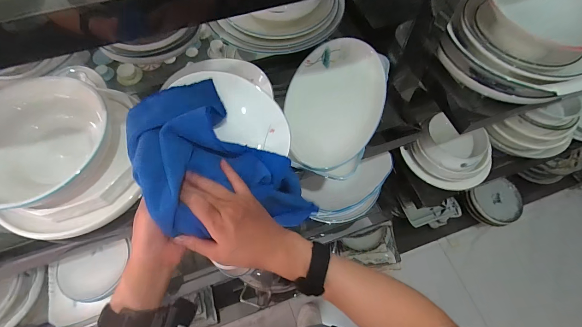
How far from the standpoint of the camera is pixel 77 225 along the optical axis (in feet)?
1.797

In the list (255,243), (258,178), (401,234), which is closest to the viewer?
(255,243)

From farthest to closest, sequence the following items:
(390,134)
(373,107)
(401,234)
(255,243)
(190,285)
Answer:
(401,234) → (390,134) → (190,285) → (373,107) → (255,243)

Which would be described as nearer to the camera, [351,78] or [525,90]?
[351,78]

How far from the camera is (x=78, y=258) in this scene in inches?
30.70

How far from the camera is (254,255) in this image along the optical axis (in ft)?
1.158

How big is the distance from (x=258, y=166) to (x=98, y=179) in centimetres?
32.2

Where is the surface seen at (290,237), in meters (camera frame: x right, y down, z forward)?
(-0.001, 0.093, 0.363)

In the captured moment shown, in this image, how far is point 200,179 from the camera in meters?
0.392

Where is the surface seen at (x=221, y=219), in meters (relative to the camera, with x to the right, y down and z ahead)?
(-0.085, 0.068, 0.353)

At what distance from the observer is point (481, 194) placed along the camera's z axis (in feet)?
4.681

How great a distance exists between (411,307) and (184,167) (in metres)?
0.334

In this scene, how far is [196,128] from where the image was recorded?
400 millimetres

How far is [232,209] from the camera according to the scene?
363 mm

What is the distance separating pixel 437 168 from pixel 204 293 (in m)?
1.060

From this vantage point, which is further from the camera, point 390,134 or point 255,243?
point 390,134

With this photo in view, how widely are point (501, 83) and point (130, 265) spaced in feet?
2.962

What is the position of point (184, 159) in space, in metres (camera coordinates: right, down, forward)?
(-0.141, -0.005, 0.385)

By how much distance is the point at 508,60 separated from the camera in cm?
73.0

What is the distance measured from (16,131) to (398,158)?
1000 mm

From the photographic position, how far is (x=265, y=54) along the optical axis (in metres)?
0.748

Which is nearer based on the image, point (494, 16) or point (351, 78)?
point (351, 78)

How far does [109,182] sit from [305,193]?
1.570 ft
